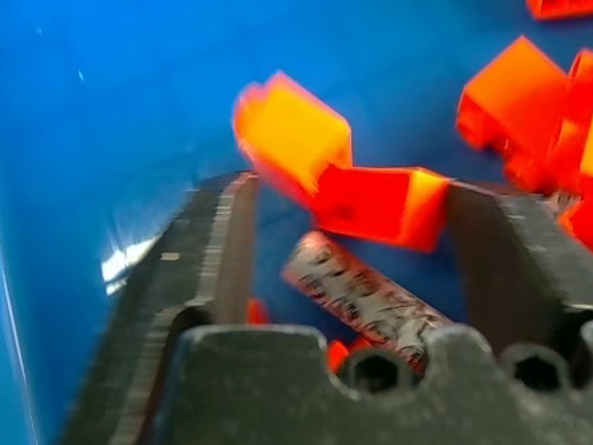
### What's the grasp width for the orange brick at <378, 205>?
1.5 centimeters.

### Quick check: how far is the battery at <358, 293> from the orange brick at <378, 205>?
2.1 centimeters.

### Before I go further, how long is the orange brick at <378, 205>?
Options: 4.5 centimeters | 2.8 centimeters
2.8 centimeters

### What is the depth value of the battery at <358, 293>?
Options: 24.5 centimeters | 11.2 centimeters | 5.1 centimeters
11.2 centimeters

